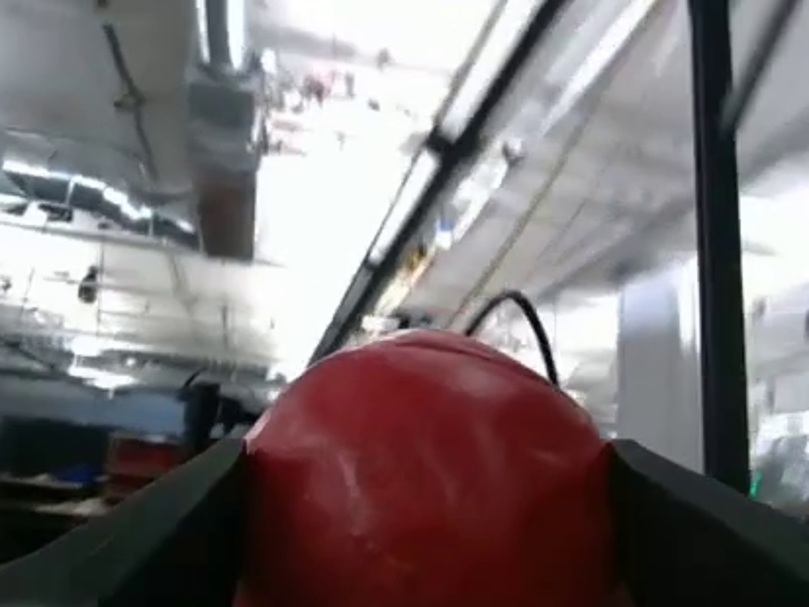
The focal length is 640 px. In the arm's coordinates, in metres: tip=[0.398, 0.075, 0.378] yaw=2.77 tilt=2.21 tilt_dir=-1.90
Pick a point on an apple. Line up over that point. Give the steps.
Apple: pixel (422, 519)
Going straight down, the gripper lands at: (428, 468)
Gap right in the picture ≈ -0.002 m
Gap up in the picture ≈ -0.016 m
Picture right, in the arm's axes = (cos(yaw), sin(yaw)) = (cos(2.77), sin(2.77)) = (-0.932, 0.363)
Picture up, in the arm's axes = (-sin(yaw), cos(yaw)) = (-0.363, -0.932)
Move = gap right × picture right + gap up × picture up = -0.002 × (-0.932, 0.363) + (-0.016) × (-0.363, -0.932) = (0.008, 0.014) m
Target = tip + move = (0.398, 0.075) + (0.008, 0.014) = (0.406, 0.089) m
Length of the move = √(0.008² + 0.014²) = 0.016 m
Lined up before moving (within 0.02 m)? 0.016 < 0.02, so yes
